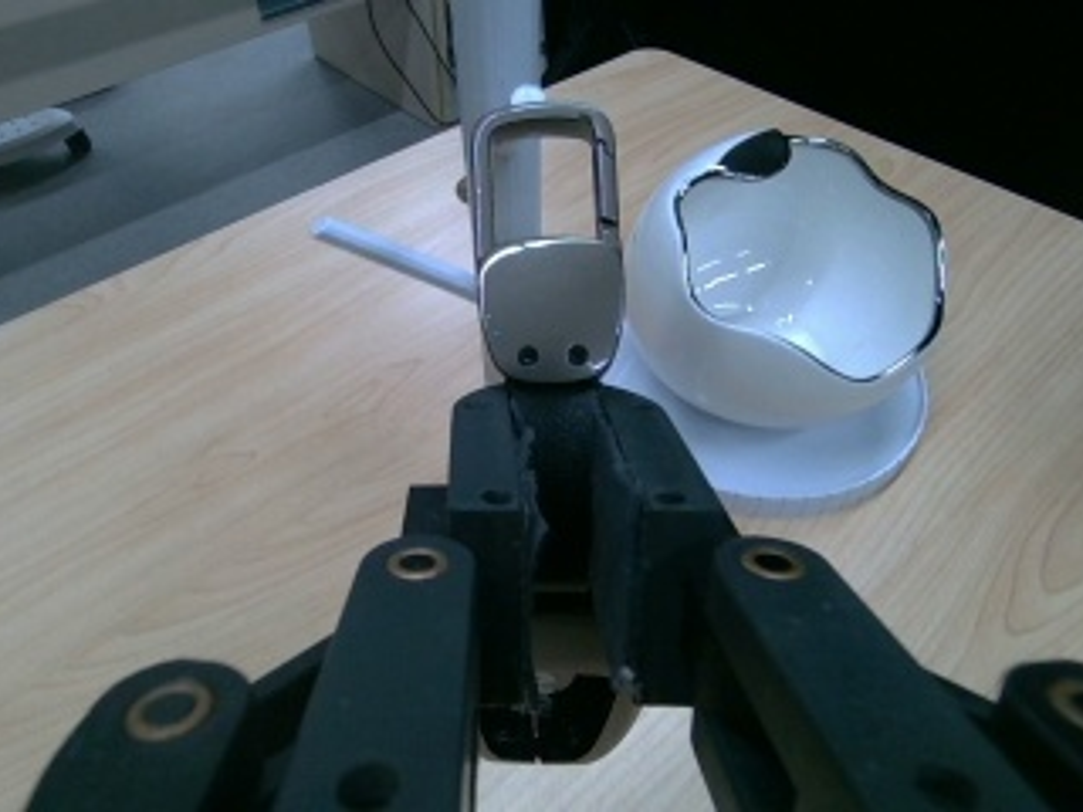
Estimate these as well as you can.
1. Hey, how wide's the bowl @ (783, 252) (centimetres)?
12.6 centimetres
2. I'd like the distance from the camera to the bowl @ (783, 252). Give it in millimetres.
363 millimetres
